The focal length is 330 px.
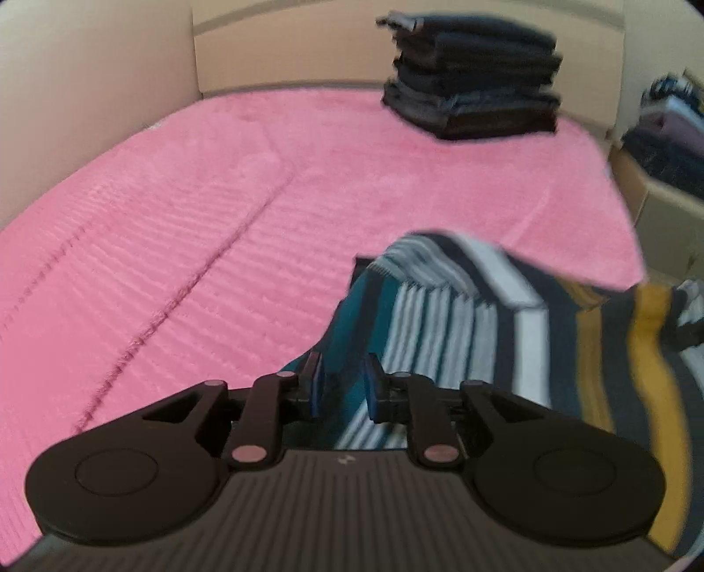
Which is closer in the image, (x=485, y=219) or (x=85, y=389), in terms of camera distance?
(x=85, y=389)

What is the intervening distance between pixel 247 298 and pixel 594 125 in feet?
2.851

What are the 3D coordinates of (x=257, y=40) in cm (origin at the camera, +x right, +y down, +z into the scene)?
(-32.9, -85.9, 90.6)

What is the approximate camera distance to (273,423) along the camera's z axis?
72 millimetres

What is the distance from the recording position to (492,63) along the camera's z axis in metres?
0.442

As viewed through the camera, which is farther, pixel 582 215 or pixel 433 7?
pixel 433 7

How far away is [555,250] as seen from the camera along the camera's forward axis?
0.296 m

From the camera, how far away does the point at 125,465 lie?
0.155 feet

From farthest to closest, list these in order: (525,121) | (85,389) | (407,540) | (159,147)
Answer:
(159,147) > (525,121) > (85,389) > (407,540)

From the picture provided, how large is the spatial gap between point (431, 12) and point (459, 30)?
0.375 m

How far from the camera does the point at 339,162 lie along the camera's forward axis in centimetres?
46.8

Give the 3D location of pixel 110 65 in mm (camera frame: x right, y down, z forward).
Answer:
(-887, -799, 767)

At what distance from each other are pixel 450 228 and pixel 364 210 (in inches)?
3.89

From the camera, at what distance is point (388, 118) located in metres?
0.620

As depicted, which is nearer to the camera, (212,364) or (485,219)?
(212,364)

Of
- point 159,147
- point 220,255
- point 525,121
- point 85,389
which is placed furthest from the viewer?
point 159,147

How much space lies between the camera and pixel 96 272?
0.338m

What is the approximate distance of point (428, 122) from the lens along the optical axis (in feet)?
1.715

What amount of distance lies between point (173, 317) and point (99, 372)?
95 millimetres

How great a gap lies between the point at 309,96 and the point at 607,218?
0.808 meters

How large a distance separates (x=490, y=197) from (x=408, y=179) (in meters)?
0.110

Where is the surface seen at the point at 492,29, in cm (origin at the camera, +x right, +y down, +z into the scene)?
(25.0, -43.9, 40.5)

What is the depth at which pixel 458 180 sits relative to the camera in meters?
0.408
